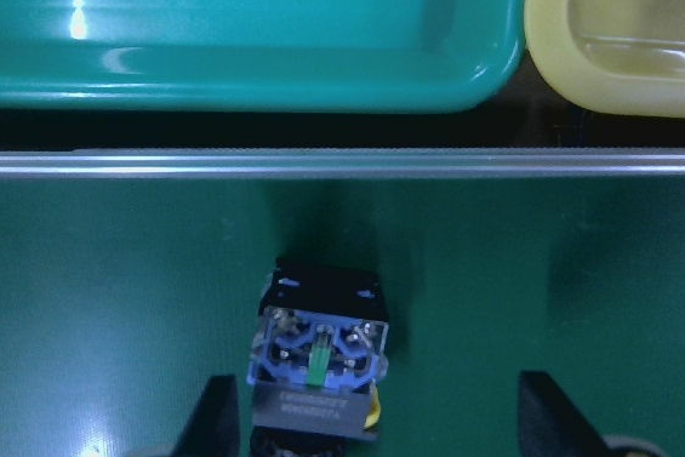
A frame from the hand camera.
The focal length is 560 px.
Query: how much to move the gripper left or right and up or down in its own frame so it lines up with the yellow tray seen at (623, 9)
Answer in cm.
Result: 9.8 cm to the right, 12.0 cm up
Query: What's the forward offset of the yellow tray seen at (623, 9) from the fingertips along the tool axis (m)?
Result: 0.066 m
